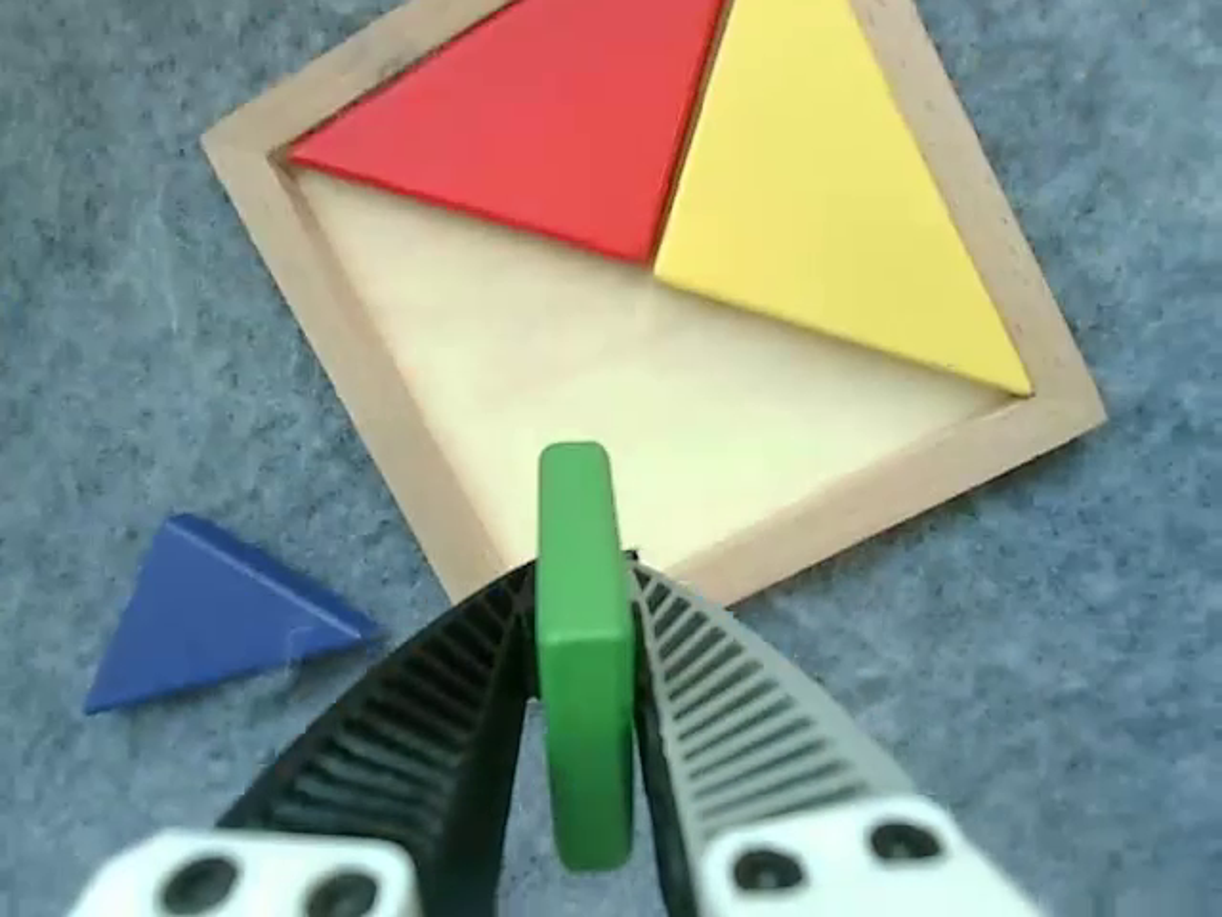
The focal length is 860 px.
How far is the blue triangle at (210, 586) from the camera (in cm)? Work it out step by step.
Physical span ≈ 3.4 cm
Endpoints: (191, 515), (235, 677)
Span in the image = √((235 - 191)² + (677 - 515)²) = 168 px
Distance = focal length × physical span / span in the image = 860 × 3.4 / 168 = 17.4 cm
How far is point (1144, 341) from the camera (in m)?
0.15
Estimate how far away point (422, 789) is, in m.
0.09
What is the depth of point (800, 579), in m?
0.17
